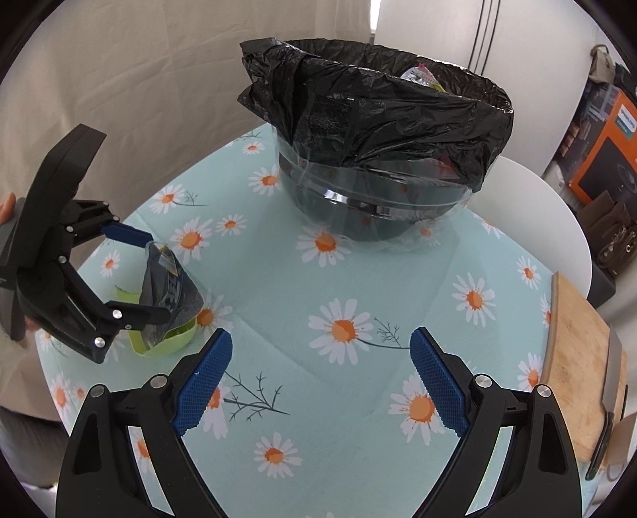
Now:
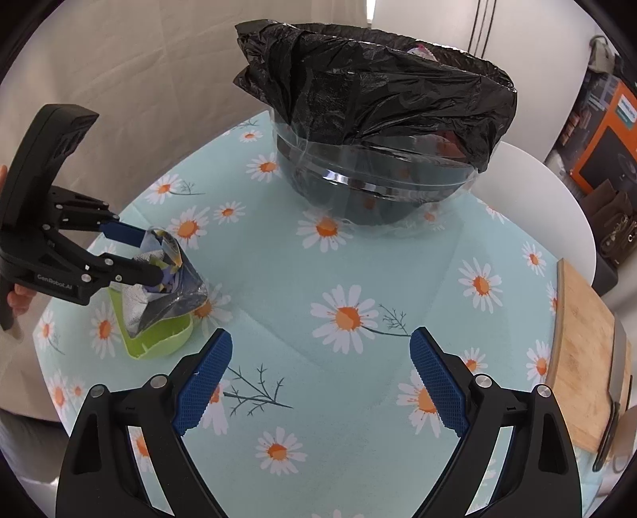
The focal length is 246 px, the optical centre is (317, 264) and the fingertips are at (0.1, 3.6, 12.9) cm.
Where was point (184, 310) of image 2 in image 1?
[186, 319]
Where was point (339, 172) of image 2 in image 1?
[338, 192]
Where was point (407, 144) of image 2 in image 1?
[403, 167]
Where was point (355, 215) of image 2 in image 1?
[353, 232]
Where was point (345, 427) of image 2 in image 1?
[339, 434]
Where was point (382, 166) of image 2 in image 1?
[379, 187]
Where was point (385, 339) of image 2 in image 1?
[379, 351]
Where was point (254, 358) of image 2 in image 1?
[253, 367]
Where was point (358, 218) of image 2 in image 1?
[356, 234]
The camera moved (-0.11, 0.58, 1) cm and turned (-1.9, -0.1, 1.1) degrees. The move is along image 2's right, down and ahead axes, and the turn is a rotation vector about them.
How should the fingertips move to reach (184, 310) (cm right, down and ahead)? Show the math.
Match in image 1: (186, 319)
Lens distortion: too large to triangulate
Depth by eye ≈ 17.5 cm
Right of the camera ≈ -10.8 cm
Down from the camera ≈ 3.7 cm
Offset = (right, down, depth) - fingertips = (-10.8, 3.7, 17.5) - (0.1, 3.6, 12.9) = (-10.9, 0.1, 4.6) cm
Would closing now pinch that exact spot? no
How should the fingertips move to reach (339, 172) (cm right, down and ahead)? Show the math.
Match in image 1: (338, 192)
Lens distortion: too large to triangulate
Depth by eye ≈ 17.5 cm
Right of the camera ≈ 1.6 cm
Down from the camera ≈ -6.9 cm
Offset = (right, down, depth) - fingertips = (1.6, -6.9, 17.5) - (0.1, 3.6, 12.9) = (1.5, -10.5, 4.6) cm
Would closing now pinch that exact spot? no
